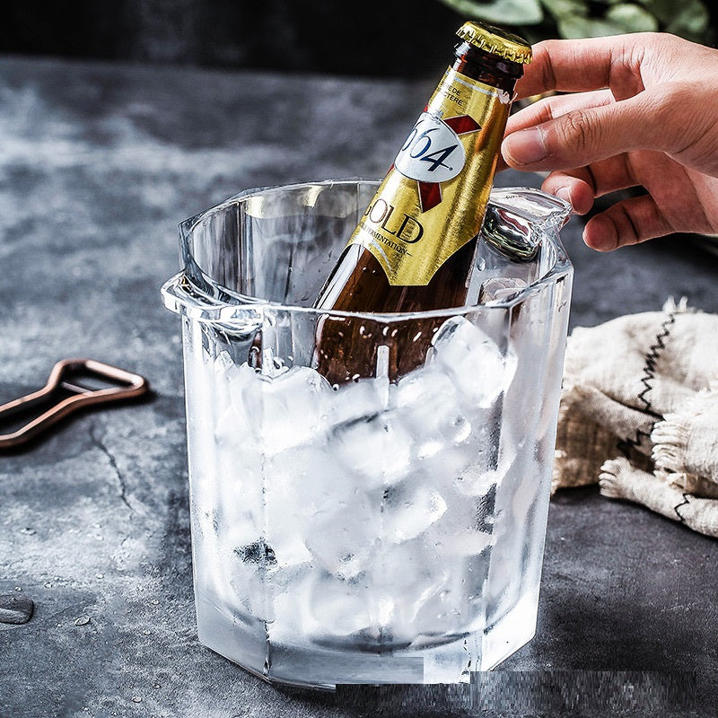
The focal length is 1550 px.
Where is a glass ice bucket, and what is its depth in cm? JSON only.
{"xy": [367, 453], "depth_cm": 56.4}
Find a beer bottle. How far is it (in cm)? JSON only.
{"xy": [424, 211], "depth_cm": 61.9}
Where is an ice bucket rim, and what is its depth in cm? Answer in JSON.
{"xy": [240, 307], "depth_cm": 55.6}
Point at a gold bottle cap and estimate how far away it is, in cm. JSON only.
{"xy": [496, 41], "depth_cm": 59.7}
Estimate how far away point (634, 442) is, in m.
0.743
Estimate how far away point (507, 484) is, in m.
0.591
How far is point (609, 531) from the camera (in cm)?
72.3
